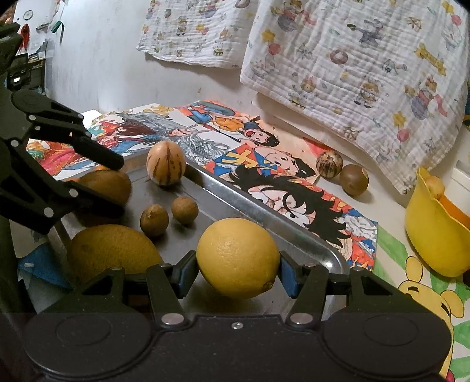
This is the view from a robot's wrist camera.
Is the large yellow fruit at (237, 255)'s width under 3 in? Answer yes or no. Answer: yes
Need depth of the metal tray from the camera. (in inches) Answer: ~10.2 in
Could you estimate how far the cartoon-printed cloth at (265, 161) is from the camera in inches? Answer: ~14.3 in
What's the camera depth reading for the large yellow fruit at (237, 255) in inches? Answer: ~4.6 in
